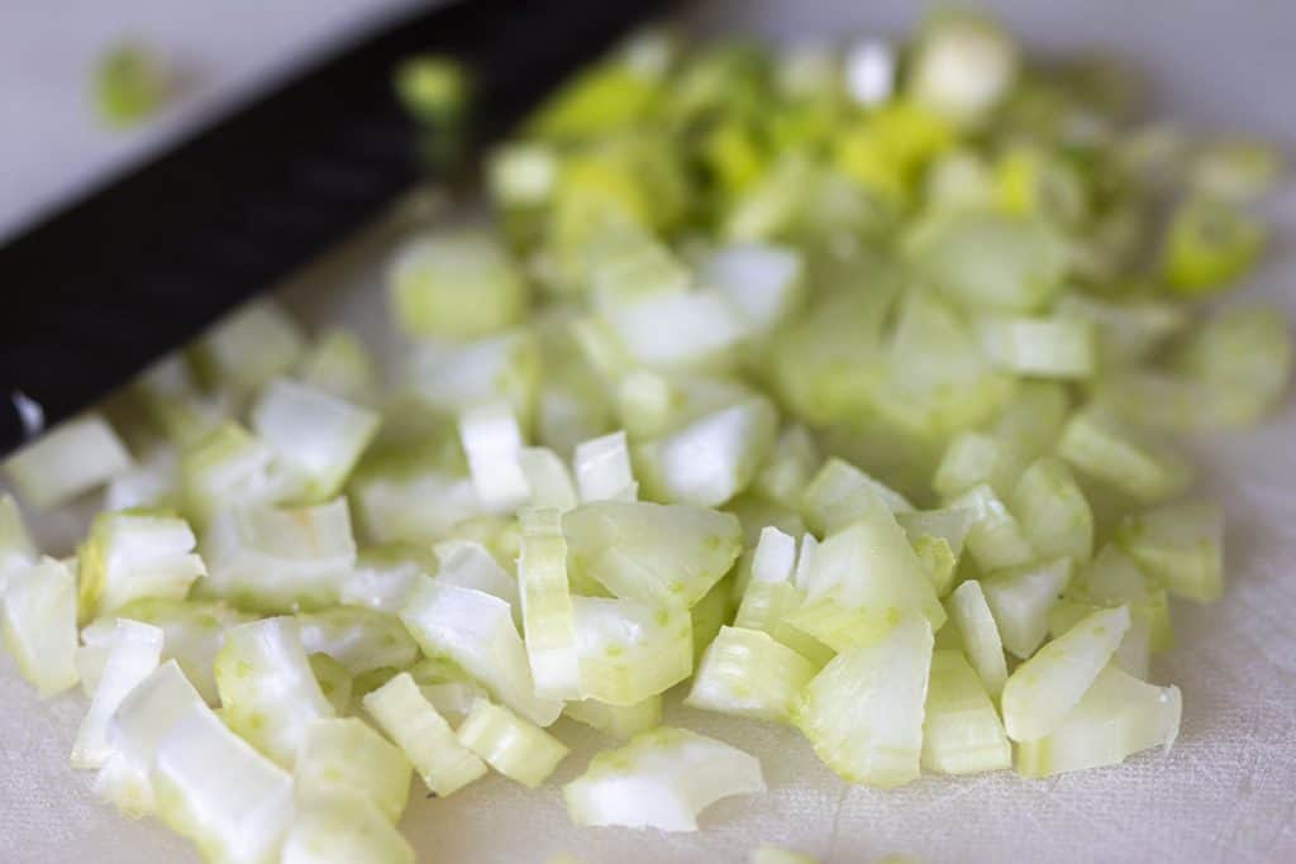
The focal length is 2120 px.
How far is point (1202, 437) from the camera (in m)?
0.20
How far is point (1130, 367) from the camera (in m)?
0.21
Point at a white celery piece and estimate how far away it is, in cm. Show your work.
Location: (661, 781)
Edges: (565, 797), (760, 763)
Apparent span = sqrt((760 - 565)^2 + (797 - 763)^2) = 198 px
Real span: about 1.5 cm
Distance = focal length * real span / apparent span = 2120 * 1.5 / 198 = 16.1 cm
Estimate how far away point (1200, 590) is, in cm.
18.0
